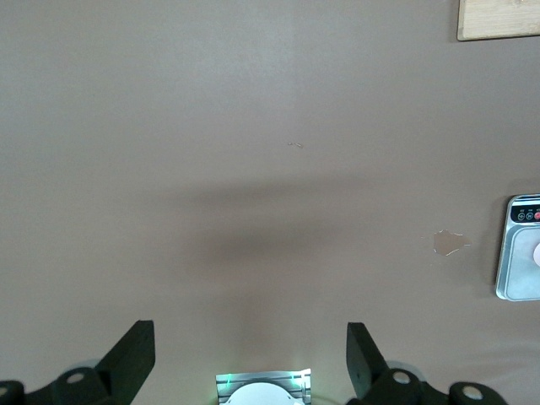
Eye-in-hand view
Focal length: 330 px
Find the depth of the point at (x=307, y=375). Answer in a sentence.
The distance between the lens and the point at (x=307, y=375) is 674 mm.
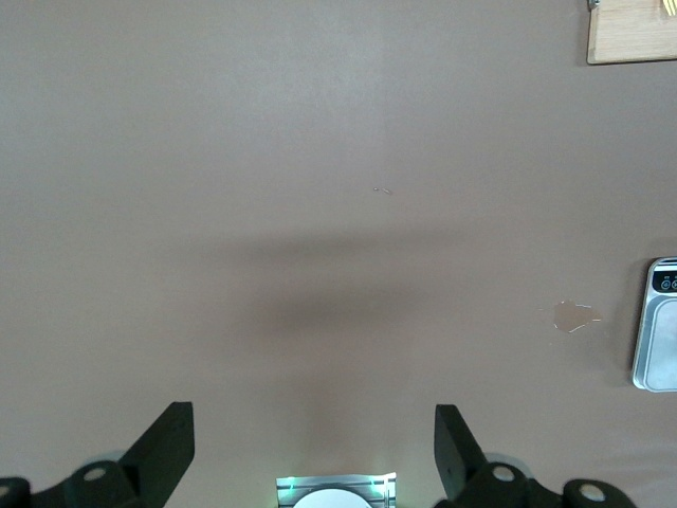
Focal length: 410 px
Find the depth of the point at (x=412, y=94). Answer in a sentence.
The distance between the lens and the point at (x=412, y=94) is 510 mm.
